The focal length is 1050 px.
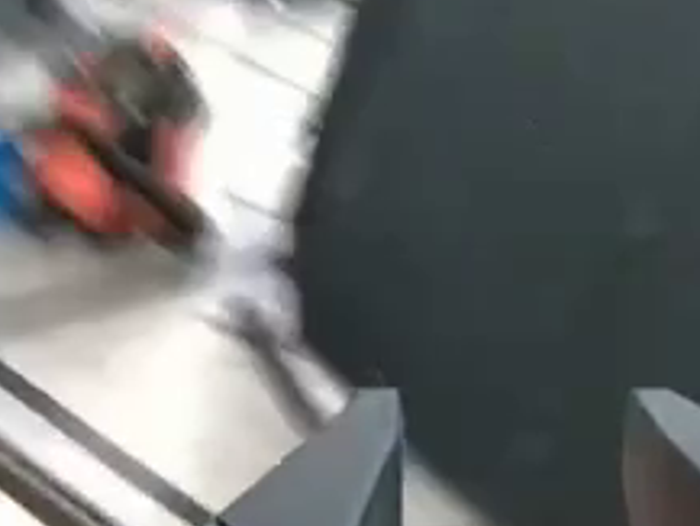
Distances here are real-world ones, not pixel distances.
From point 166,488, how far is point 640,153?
1190 millimetres

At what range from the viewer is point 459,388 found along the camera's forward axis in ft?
8.13

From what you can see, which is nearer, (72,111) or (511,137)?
(511,137)

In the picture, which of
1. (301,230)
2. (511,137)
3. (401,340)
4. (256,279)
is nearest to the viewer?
(511,137)

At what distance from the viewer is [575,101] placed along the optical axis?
2.16m

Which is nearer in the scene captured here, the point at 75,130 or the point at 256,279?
the point at 75,130

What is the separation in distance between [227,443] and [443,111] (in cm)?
92.2

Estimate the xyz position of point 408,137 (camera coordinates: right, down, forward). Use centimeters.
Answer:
(14.7, -31.0, 256.6)

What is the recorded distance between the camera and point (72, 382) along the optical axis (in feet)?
8.00

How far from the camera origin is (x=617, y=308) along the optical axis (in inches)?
83.77

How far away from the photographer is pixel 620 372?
2136 millimetres

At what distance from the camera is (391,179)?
2.62 m

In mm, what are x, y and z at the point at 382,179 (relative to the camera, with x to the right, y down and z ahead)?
(87, -213, 2652)

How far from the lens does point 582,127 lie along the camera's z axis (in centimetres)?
215.0

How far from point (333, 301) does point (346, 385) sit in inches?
8.96

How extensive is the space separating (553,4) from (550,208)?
43.2cm

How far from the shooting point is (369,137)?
2.68m

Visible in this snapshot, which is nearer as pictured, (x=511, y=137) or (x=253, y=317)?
(x=511, y=137)

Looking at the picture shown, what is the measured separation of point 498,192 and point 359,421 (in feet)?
7.47

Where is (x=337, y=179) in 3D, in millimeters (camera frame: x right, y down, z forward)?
(-29, -224, 2797)

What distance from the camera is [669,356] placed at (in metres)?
2.06

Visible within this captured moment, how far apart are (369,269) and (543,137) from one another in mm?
662

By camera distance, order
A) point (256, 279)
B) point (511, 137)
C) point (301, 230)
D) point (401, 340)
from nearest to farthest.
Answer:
point (511, 137) < point (401, 340) < point (301, 230) < point (256, 279)
